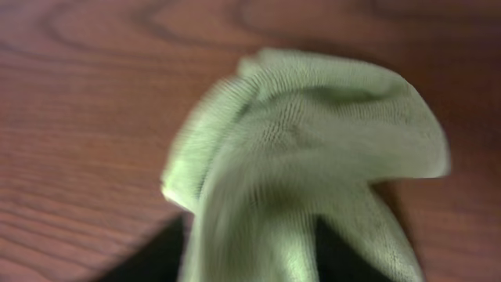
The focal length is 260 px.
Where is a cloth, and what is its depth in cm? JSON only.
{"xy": [315, 126], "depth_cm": 18.3}
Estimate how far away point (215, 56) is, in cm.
21.4
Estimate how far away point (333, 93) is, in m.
0.184
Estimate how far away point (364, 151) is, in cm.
17.6
